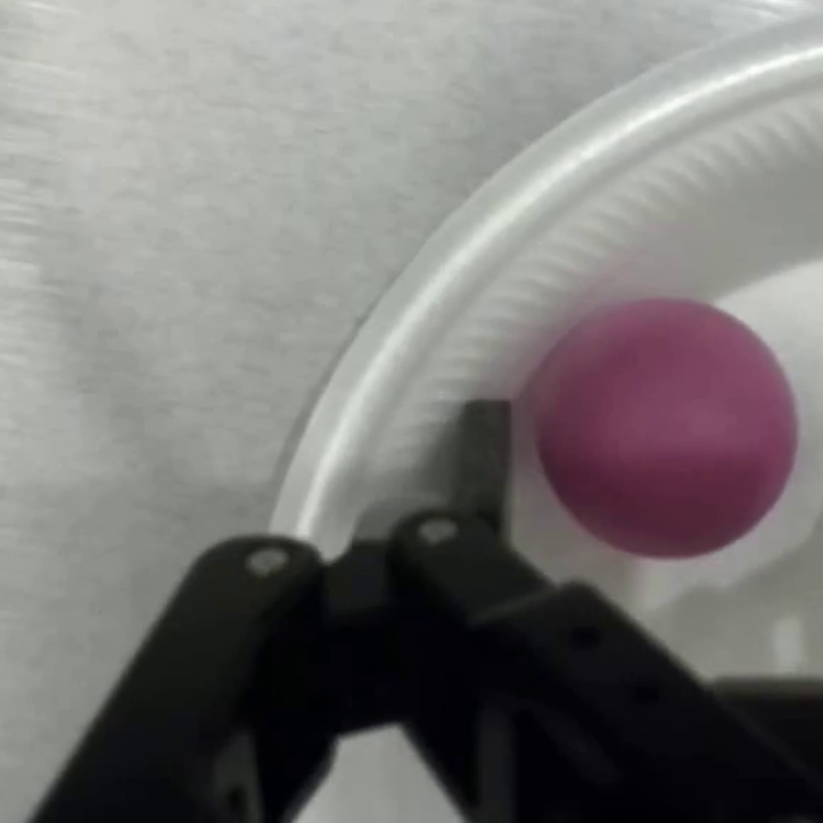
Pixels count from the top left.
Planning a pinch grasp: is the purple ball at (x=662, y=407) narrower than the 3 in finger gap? Yes
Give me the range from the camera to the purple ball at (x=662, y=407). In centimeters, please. Around 14.8 cm
